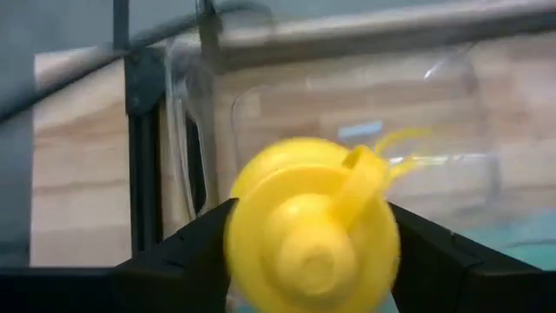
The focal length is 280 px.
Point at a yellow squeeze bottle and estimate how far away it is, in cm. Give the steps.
Location: (311, 243)
Edges: (228, 223), (394, 223)
Apparent size = 394 - 228 = 166 px
Actual size ~ 5.0 cm
Depth = focal length * actual size / apparent size = 280 * 5.0 / 166 = 8.4 cm
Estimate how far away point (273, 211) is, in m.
0.089
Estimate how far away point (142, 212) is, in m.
0.248
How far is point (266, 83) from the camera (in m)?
0.272
